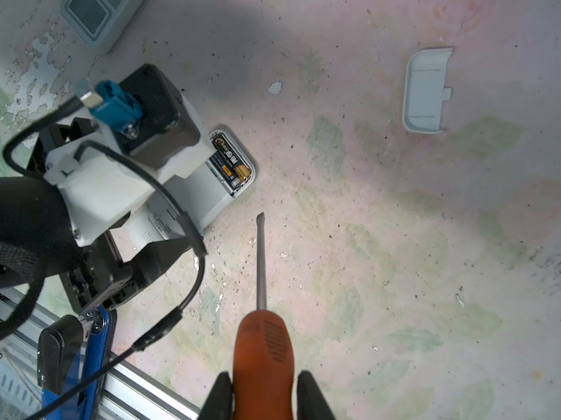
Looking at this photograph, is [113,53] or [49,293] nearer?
[113,53]

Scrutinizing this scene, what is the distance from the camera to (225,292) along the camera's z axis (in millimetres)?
260

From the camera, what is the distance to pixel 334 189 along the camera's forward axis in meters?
0.242

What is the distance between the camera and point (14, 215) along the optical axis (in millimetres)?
125

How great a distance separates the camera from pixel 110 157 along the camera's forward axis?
0.133 meters

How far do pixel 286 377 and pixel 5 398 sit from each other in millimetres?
451

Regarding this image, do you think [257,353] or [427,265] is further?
[427,265]

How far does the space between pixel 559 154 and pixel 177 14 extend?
32.5 cm

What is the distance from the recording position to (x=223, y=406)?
72 millimetres

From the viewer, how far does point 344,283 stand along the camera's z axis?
245 mm

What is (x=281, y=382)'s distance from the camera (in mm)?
77

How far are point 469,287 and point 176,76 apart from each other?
30.8 centimetres

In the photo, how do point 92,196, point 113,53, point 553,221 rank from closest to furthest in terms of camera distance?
point 92,196 → point 553,221 → point 113,53

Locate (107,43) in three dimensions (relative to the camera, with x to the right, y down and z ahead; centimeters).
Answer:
(-16.1, -14.3, 25.1)

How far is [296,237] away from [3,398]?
16.55 inches

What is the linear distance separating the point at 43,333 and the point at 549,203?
43.0 cm

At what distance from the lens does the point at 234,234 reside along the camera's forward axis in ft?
0.838

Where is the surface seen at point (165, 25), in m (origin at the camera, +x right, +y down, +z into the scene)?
(-0.105, -0.156, 0.252)

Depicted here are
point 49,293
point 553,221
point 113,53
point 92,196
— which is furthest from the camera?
point 49,293

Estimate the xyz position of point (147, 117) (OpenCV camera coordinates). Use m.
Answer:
(-0.066, -0.042, 0.134)

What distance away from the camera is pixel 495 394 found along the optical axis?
0.235 m

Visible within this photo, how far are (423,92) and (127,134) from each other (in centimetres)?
21.5

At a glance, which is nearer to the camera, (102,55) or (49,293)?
(102,55)
